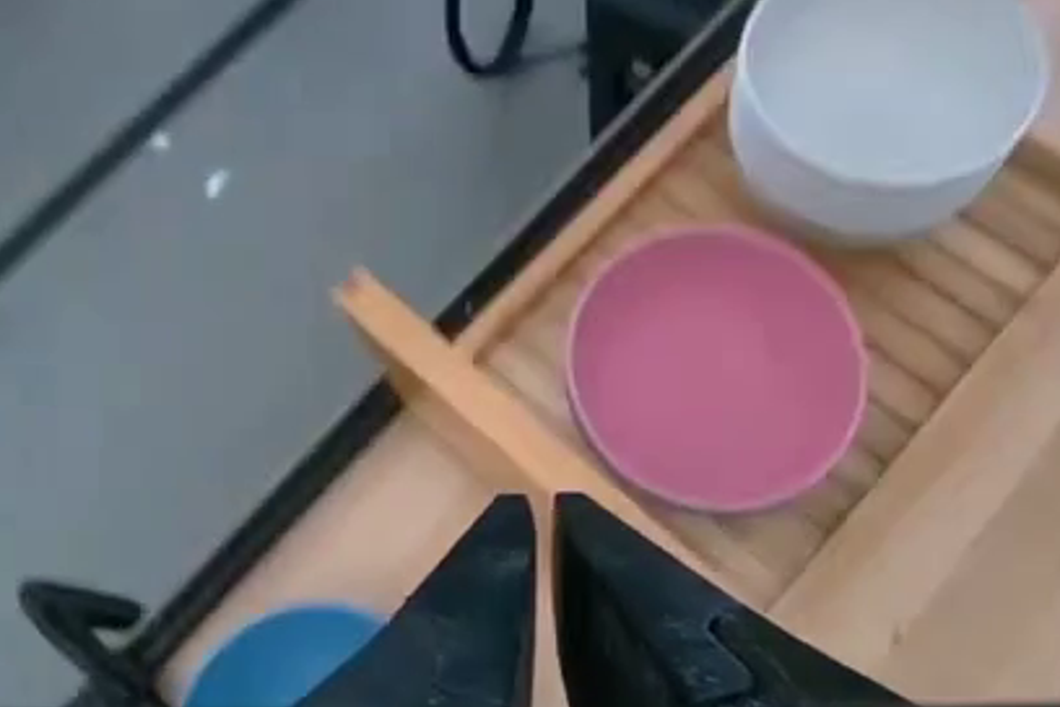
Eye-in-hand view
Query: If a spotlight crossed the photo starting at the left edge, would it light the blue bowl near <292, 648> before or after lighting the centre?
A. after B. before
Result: B
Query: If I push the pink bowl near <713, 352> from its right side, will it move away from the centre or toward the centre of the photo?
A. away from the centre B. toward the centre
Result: B
